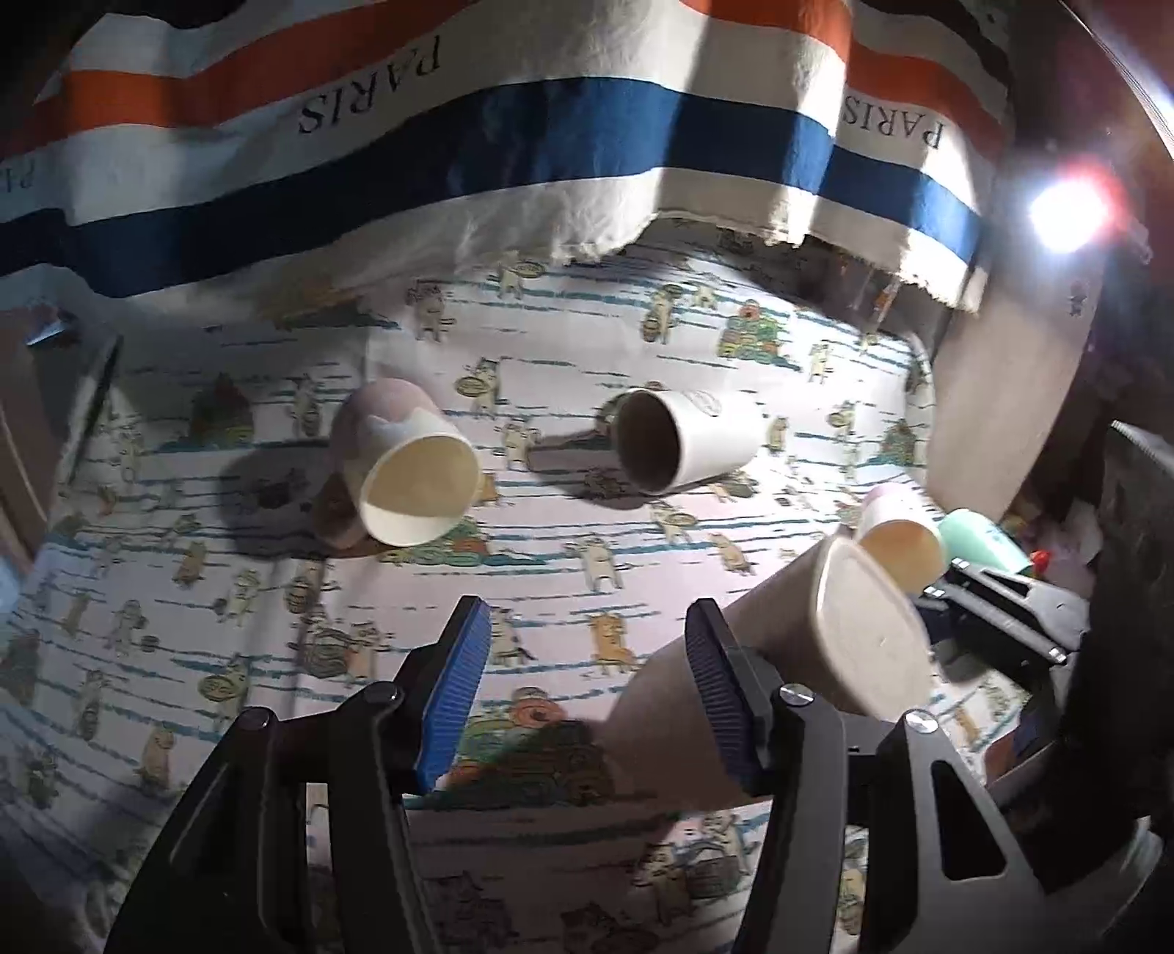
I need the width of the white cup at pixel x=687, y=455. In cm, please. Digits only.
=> 7.3
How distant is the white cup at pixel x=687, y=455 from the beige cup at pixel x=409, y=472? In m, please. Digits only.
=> 0.194
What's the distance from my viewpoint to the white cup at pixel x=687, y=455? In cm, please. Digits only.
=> 31.8
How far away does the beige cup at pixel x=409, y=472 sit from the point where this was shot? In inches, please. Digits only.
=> 11.3
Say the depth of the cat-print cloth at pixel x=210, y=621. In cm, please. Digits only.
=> 19.5
